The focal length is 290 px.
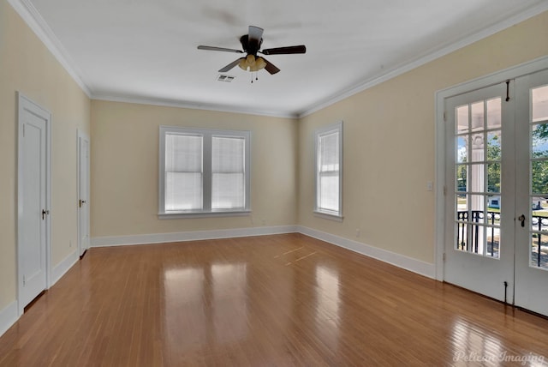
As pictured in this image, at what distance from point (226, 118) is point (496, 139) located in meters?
5.16

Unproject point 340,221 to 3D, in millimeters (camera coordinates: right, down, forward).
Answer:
(1333, 766, 5750)

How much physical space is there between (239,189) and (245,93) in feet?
7.41

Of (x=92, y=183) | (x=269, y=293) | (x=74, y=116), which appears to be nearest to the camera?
(x=269, y=293)

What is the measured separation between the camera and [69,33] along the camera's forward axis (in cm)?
335

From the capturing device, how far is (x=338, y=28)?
3.27 metres

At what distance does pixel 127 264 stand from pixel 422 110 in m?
4.97

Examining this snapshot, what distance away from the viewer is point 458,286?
350cm

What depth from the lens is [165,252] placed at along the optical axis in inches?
207

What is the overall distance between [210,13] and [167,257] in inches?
149

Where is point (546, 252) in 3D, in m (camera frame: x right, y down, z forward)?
(2.62, 0.66, 2.74)

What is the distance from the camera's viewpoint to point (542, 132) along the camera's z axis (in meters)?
2.78

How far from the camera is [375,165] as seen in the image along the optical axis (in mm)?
4875

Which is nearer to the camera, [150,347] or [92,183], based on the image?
[150,347]

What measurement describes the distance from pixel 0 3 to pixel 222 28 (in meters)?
1.95

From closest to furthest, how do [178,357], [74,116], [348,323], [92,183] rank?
[178,357], [348,323], [74,116], [92,183]

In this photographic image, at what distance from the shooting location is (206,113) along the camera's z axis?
6562 millimetres

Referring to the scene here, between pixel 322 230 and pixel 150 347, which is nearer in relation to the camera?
pixel 150 347

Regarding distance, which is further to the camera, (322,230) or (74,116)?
(322,230)

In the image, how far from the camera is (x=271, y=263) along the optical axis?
453cm

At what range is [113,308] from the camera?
2941 millimetres

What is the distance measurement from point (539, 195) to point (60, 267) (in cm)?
571

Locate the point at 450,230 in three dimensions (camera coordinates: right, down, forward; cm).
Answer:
(223, 59, 362)
